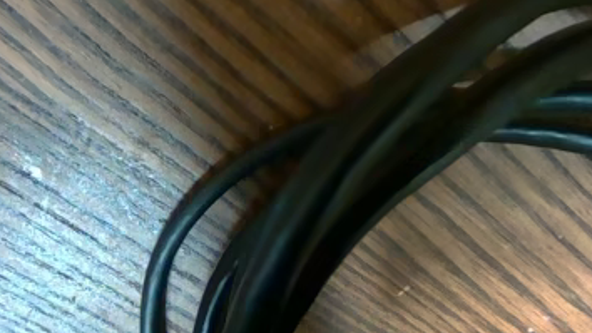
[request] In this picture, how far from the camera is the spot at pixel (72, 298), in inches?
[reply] Its depth is about 4.0 inches.
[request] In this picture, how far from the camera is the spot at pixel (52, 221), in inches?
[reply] Its depth is about 3.7 inches.
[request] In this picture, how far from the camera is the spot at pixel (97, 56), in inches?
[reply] Its depth is about 3.2 inches.
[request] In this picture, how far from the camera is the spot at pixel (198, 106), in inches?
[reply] Its depth is about 3.4 inches.
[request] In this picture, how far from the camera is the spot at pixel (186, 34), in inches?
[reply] Its depth is about 3.2 inches.
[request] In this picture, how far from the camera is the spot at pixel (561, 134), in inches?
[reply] Its depth is about 3.3 inches.
